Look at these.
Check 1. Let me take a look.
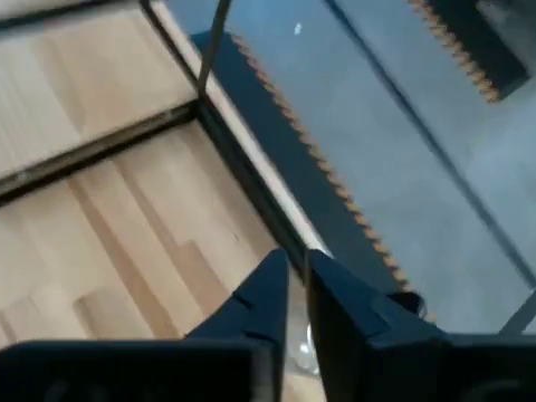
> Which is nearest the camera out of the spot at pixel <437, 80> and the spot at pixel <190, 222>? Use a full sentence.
Comparing how far the spot at pixel <437, 80> and the spot at pixel <190, 222> are from the camera, the nearer is the spot at pixel <190, 222>.
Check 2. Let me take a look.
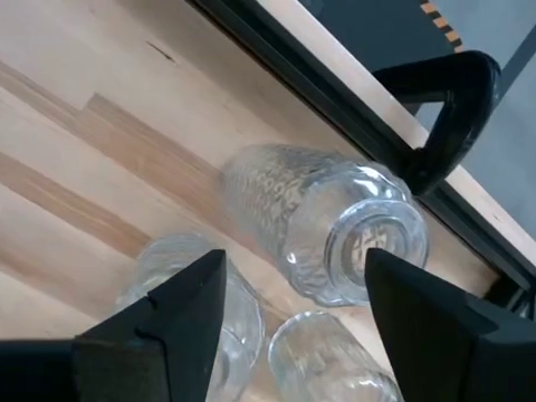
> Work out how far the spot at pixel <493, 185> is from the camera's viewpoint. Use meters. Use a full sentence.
The depth at the spot at pixel <493, 185> is 1.38m.
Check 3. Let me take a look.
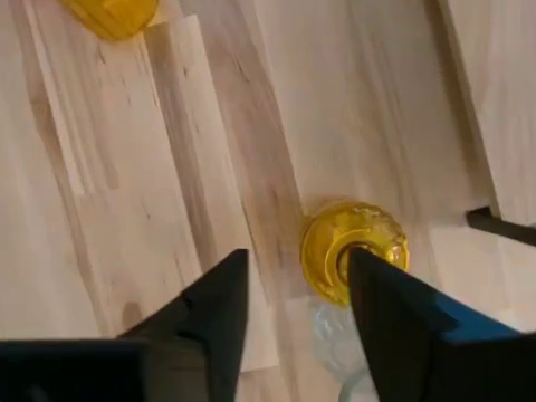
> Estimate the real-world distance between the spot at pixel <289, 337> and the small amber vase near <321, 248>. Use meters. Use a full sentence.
The distance from the spot at pixel <289, 337> to the small amber vase near <321, 248> is 0.13m.
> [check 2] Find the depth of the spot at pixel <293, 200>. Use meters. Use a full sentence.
Seen from the camera, the spot at pixel <293, 200> lies at a depth of 0.12m.
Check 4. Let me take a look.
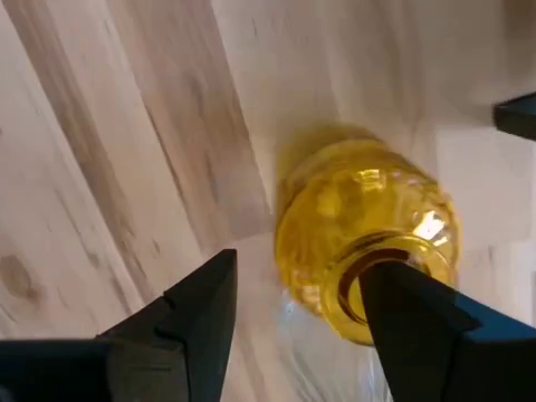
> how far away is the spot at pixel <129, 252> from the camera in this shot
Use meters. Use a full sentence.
The spot at pixel <129, 252> appears at a camera distance of 0.20m.
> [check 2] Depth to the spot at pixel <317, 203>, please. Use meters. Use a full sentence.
In camera coordinates, the spot at pixel <317, 203> has a depth of 0.12m.
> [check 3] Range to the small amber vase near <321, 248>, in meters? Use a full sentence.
Looking through the camera, the small amber vase near <321, 248> is about 0.19m away.
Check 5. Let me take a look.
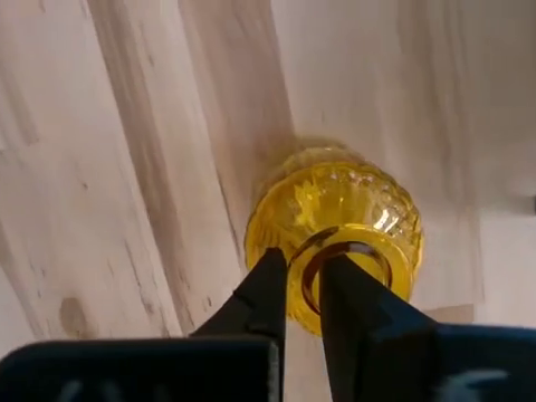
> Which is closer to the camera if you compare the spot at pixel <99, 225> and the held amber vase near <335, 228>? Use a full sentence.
Between the held amber vase near <335, 228> and the spot at pixel <99, 225>, the nearer to the camera turns out to be the held amber vase near <335, 228>.
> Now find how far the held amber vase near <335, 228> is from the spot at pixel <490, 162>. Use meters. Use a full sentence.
Measured in 3D, the distance from the spot at pixel <490, 162> to the held amber vase near <335, 228> is 0.12m.
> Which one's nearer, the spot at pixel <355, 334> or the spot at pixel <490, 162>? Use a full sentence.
In this photo, of the spot at pixel <355, 334> and the spot at pixel <490, 162>, the one closer to the camera is the spot at pixel <355, 334>.
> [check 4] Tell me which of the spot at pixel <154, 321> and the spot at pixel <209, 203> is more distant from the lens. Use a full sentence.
When the spot at pixel <154, 321> and the spot at pixel <209, 203> are compared by camera distance, the farther is the spot at pixel <209, 203>.
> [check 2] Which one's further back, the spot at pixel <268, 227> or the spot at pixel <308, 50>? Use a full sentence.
Of the spot at pixel <268, 227> and the spot at pixel <308, 50>, the more distant from the viewpoint is the spot at pixel <308, 50>.
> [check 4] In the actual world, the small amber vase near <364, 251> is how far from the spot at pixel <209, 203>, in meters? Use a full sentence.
The 3D distance between the small amber vase near <364, 251> and the spot at pixel <209, 203> comes to 0.11m.
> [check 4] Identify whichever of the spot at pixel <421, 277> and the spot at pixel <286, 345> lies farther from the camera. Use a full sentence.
Measured from the camera, the farther of the spot at pixel <421, 277> and the spot at pixel <286, 345> is the spot at pixel <286, 345>.
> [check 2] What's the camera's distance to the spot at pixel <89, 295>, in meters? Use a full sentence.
As far as I can tell, the spot at pixel <89, 295> is 0.22m from the camera.
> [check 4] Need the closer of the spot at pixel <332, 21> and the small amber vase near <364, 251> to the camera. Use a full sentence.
The spot at pixel <332, 21> and the small amber vase near <364, 251> differ in depth, and the closer of them is the small amber vase near <364, 251>.
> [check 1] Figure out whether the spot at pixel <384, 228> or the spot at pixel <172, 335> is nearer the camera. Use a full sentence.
From the camera's viewpoint, the closer of the spot at pixel <172, 335> and the spot at pixel <384, 228> is the spot at pixel <172, 335>.
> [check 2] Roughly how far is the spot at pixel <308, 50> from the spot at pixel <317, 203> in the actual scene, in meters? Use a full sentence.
distance from the spot at pixel <308, 50> to the spot at pixel <317, 203> is roughly 0.12m
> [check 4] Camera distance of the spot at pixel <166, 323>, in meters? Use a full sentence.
The spot at pixel <166, 323> lies at roughly 0.06m from the camera.
